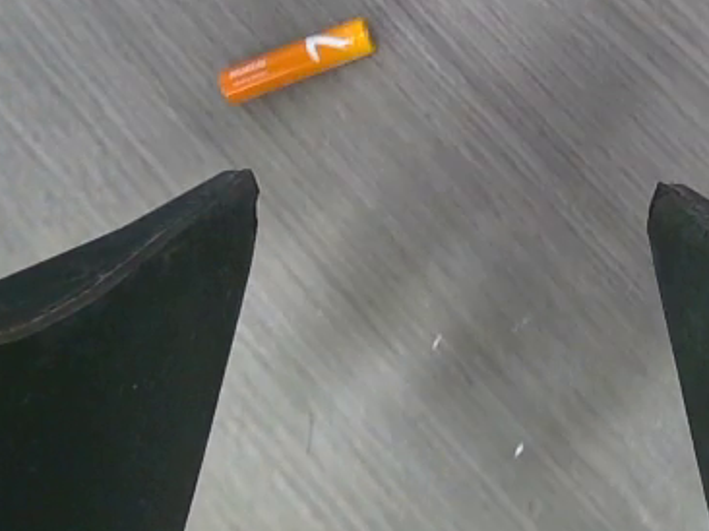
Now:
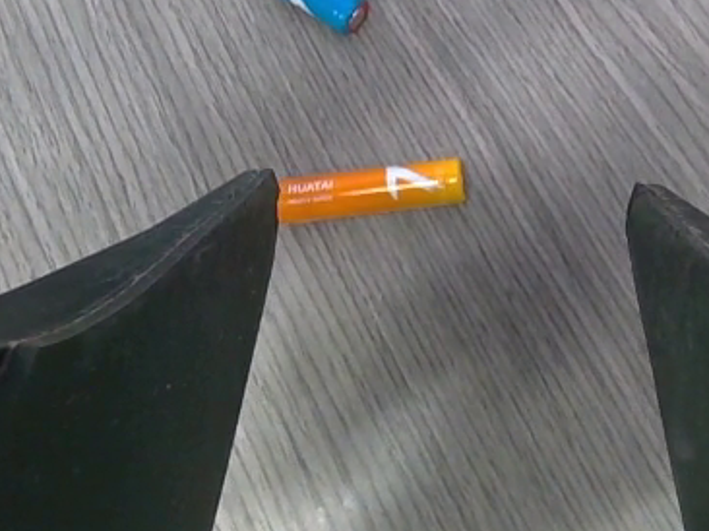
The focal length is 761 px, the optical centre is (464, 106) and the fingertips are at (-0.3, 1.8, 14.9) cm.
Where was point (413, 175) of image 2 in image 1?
[328, 40]
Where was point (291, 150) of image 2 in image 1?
[227, 43]
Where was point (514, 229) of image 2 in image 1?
[423, 66]
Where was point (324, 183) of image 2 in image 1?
[258, 62]
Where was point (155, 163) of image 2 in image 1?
[120, 82]
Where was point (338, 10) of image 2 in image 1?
out of view
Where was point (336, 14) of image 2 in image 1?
out of view
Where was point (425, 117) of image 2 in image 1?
out of view
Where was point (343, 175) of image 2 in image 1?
[272, 52]
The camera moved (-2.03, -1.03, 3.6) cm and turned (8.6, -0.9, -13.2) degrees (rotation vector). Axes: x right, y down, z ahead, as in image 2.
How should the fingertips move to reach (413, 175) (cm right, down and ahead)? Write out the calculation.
Same point in image 1: (328, 40)
Lens distortion: small
Without the rotation = (328, 40) rotated by (-8.6, 0.9, 13.2) degrees = (346, 126)
Shift in x = 346 - 413 = -67 px
Pixels from centre = 346 - 464 = -118 px
Depth = (focal length * move right - pixels from centre * move ahead) / shift = (761 * (-2.03) - (-118) * 3.6) / (-67) = (-1544.83 - (-424.8)) / (-67) = -1120.03 / (-67) = 16.7 cm
Right of the camera = (x - centre x) * depth / focal length = (413 - 464) * 16.7 / 761 = -1.1 cm
Down from the camera = (y - centre y) * depth / focal length = (175 - 106) * 16.7 / 761 = 1.5 cm
Offset = (right, down, depth) - fingertips = (-1.1, 1.5, 16.7) - (-0.3, 1.8, 14.9) = (-0.8, -0.3, 1.8) cm
If I closed now, would that point be between the fingertips? maybe
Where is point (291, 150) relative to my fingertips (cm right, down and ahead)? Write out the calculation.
Same point in image 1: (227, 43)
Lens distortion: small
Without the rotation = (227, 43) rotated by (-8.6, 0.9, 13.2) degrees = (249, 106)
Shift in y = 106 - 150 = -44 px
Pixels from centre = 106 - 106 = 0 px
Depth = (focal length * move down - pixels from centre * move ahead) / shift = (761 * (-1.03) - 0 * 3.6) / (-44) = (-783.83 - 0) / (-44) = -783.83 / (-44) = 17.8 cm
Right of the camera = (x - centre x) * depth / focal length = (291 - 464) * 17.8 / 761 = -4.0 cm
Down from the camera = (y - centre y) * depth / focal length = (150 - 106) * 17.8 / 761 = 1.0 cm
Offset = (right, down, depth) - fingertips = (-4.0, 1.0, 17.8) - (-0.3, 1.8, 14.9) = (-3.7, -0.8, 2.9) cm
If I closed now, would that point be between the fingertips? no
